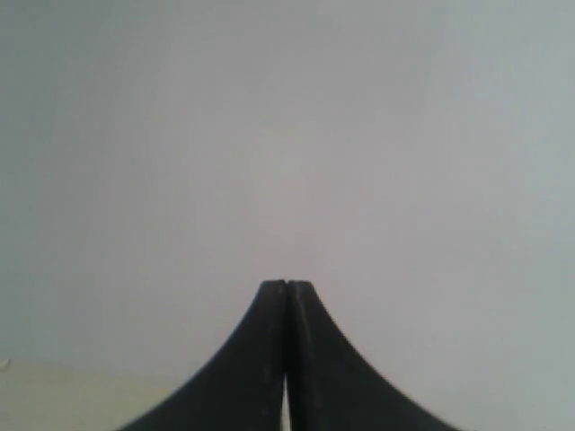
[INFO] sensor-to-spot at [144, 398] distance (cm): 66.3
[INFO] depth at the spot at [198, 268] (cm): 63.6
[INFO] the spot at [524, 347] distance from viewpoint (cm): 67.0
[INFO] depth offset the spot at [67, 389] relative to the spot at [358, 41] (cm): 9.1
[INFO] range to the spot at [250, 25] (cm): 55.6
[INFO] the spot at [54, 65] camera distance (cm): 56.6
